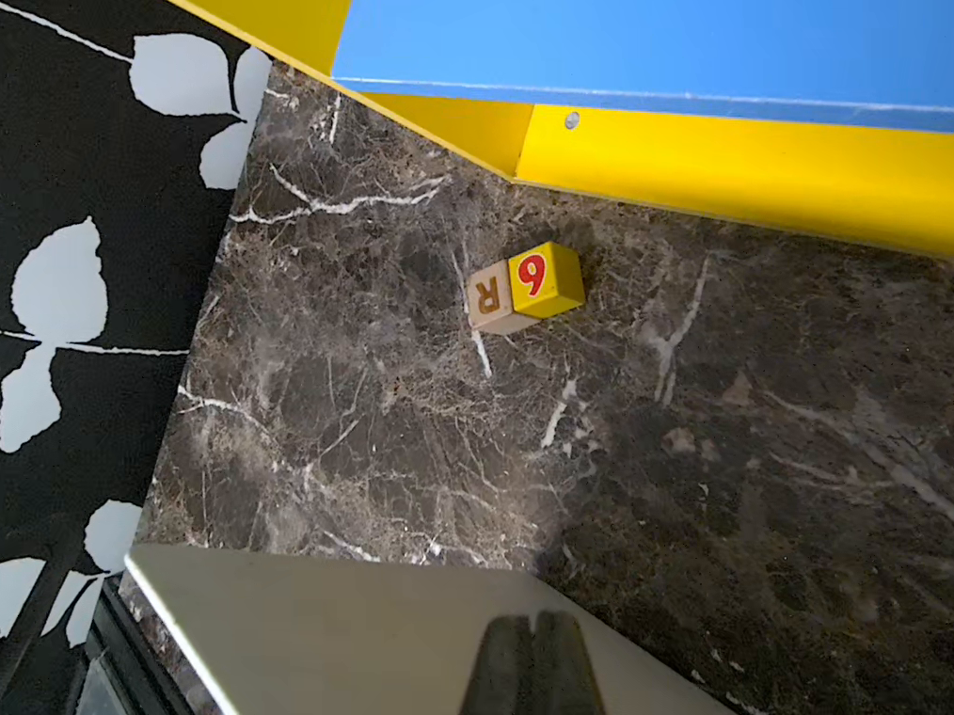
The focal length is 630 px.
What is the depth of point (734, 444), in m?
0.29
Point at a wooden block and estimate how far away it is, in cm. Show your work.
Position in the image: (547, 271)
Opposite edges: (540, 246), (551, 316)
Apparent size = √((551 - 540)² + (316 - 246)²) = 71 px
True size ≈ 3.6 cm
Depth = focal length × true size / apparent size = 630 × 3.6 / 71 = 31.9 cm
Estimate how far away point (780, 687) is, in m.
0.26
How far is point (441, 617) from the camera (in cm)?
21.9
